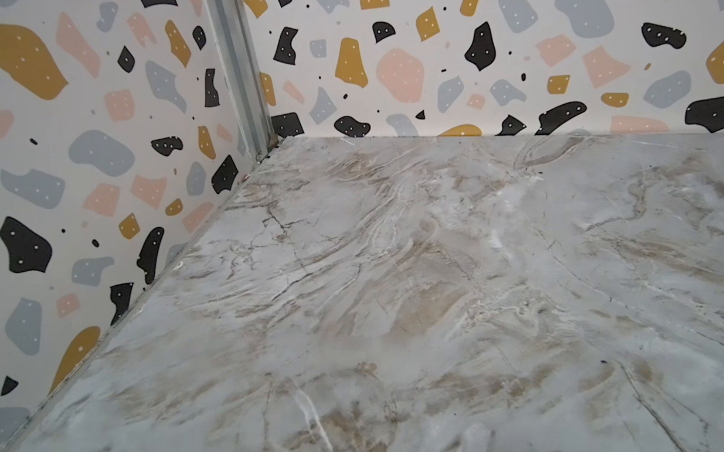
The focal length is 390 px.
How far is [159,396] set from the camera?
229mm

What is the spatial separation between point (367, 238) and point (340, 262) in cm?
3.6

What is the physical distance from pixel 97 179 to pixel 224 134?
190mm

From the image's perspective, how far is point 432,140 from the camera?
0.468 m

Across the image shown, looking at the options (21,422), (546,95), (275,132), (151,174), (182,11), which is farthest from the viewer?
(275,132)

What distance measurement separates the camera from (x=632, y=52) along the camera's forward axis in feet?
1.397

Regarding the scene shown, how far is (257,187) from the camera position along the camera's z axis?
16.77 inches

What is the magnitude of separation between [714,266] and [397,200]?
230 mm

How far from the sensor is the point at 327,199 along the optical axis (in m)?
0.389

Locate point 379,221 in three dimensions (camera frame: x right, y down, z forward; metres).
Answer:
(0.015, -0.002, 0.350)

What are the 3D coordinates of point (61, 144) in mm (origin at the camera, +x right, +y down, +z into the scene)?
(-239, -60, 309)

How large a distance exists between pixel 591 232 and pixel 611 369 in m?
0.121

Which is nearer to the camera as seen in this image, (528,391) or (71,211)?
(528,391)

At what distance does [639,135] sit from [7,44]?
0.547 meters

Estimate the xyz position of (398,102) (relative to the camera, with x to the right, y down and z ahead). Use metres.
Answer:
(0.045, -0.142, 0.508)

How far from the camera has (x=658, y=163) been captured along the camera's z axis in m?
0.374

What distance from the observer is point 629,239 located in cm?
29.5

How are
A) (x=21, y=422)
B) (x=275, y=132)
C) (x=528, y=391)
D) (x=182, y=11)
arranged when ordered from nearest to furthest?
(x=528, y=391), (x=21, y=422), (x=182, y=11), (x=275, y=132)

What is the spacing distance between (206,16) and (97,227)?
0.264 metres

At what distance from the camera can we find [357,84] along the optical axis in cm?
50.7

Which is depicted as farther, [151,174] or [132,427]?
[151,174]

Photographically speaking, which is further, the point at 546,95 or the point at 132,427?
the point at 546,95

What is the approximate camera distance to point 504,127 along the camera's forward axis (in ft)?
1.621
